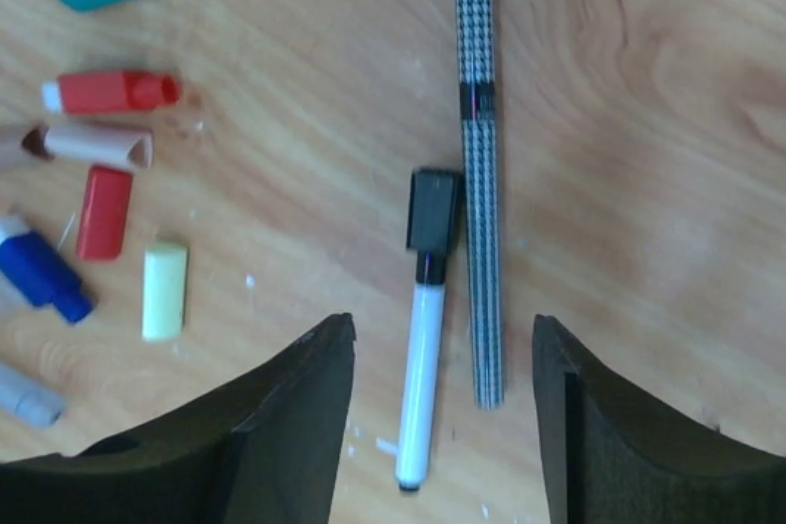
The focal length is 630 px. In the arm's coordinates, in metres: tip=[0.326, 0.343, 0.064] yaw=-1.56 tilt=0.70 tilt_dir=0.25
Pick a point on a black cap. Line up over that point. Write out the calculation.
Black cap: at (435, 193)
Where the gripper would land: (470, 292)
Offset right in the picture ≈ -0.009 m
Offset up in the picture ≈ 0.029 m
Picture right, in the arm's axes = (cos(yaw), sin(yaw)) = (cos(-1.56), sin(-1.56)) = (0.011, -1.000)
Picture up, in the arm's axes = (-sin(yaw), cos(yaw)) = (1.000, 0.011)
Move = offset right × picture right + offset up × picture up = -0.009 × (0.011, -1.000) + 0.029 × (1.000, 0.011) = (0.029, 0.009) m
Goal = tip + move = (0.326, 0.343) + (0.029, 0.009) = (0.355, 0.352) m
Distance to move = √(0.029² + 0.009²) = 0.030 m
Already lined up (within 0.02 m)? 0.030 ≥ 0.02, so no
